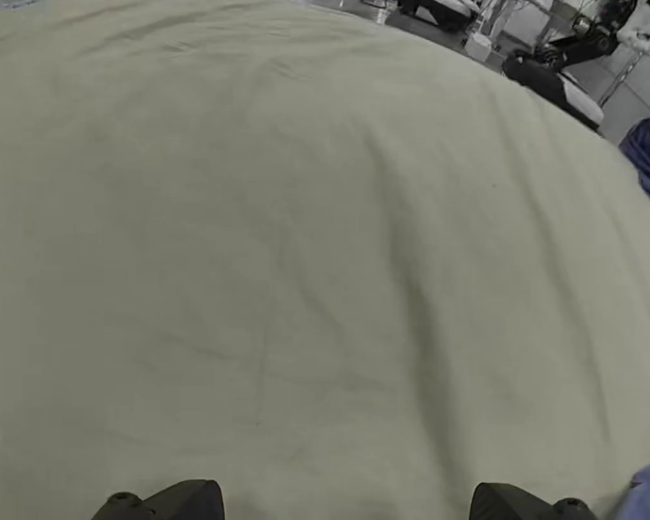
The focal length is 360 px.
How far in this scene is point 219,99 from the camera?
0.258 m

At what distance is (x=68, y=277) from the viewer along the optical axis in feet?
0.459

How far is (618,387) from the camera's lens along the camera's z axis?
0.584ft

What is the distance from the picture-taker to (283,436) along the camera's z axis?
0.397 ft

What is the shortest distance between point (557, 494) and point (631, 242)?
1.121ft

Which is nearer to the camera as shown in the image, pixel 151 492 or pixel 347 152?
pixel 151 492

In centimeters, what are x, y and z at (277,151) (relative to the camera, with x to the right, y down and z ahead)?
(-3.1, -7.0, 22.8)

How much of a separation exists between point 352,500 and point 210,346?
0.265 feet

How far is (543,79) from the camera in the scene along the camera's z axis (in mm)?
1771

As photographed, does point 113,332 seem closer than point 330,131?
Yes

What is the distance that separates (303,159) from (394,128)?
10.4 cm

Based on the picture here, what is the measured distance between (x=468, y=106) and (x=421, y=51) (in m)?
0.176

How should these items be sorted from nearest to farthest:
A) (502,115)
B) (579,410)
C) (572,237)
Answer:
(579,410), (572,237), (502,115)

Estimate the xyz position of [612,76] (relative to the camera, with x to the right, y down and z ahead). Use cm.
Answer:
(242.5, -177.1, 228.7)

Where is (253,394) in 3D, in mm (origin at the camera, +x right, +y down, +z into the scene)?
(-28, 50, 129)

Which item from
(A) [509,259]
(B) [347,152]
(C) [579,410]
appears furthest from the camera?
(B) [347,152]

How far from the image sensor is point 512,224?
250 millimetres

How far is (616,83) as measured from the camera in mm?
2239

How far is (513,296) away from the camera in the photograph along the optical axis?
0.656 ft

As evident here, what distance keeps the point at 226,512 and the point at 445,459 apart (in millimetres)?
90

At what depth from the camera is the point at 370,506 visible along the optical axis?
0.360 ft

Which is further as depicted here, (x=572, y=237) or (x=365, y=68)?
(x=365, y=68)

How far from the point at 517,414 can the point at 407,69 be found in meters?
0.406
